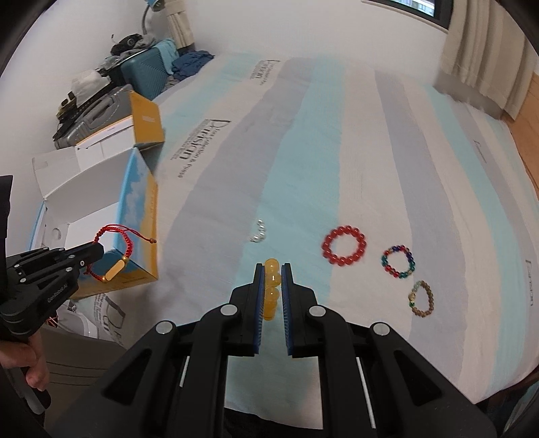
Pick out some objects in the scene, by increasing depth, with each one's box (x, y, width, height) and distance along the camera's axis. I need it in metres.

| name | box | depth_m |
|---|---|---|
| multicolored bead bracelet | [381, 245, 34, 33] | 0.293 |
| red bead bracelet | [321, 225, 46, 41] | 0.308 |
| dark blue cloth | [172, 51, 42, 30] | 0.835 |

